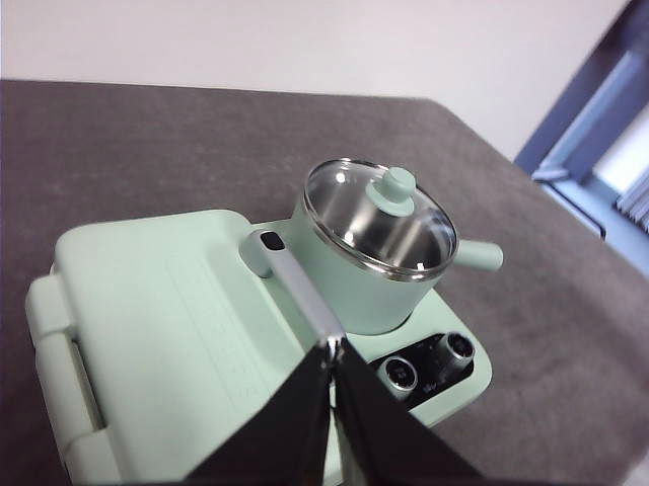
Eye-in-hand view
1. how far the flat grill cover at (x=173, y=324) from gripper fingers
0.240m
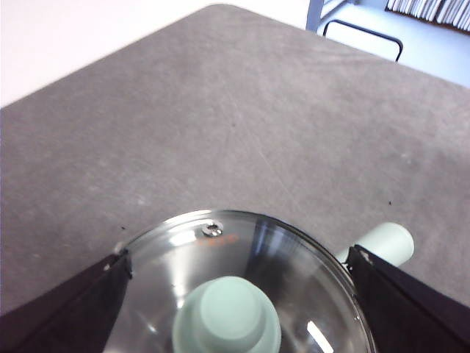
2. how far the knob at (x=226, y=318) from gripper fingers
0.030m
